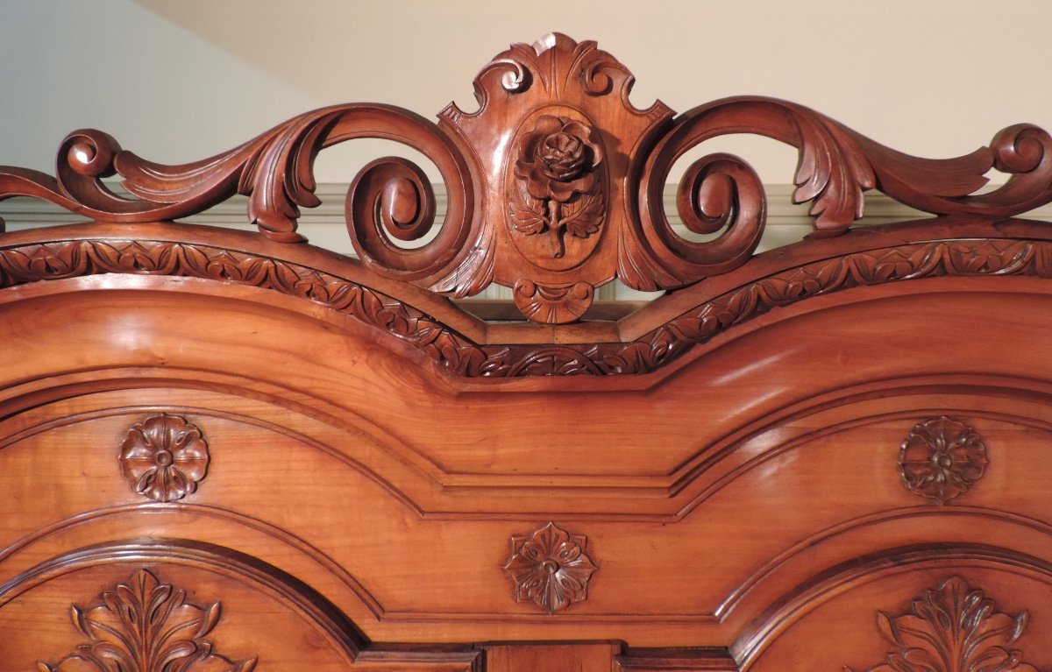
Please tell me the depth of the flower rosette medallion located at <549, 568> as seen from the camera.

Close to 110.8 centimeters.

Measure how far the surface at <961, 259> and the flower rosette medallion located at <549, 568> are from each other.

That's roughly 55.1 centimeters.

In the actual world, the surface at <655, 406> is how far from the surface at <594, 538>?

About 16.1 centimeters apart.

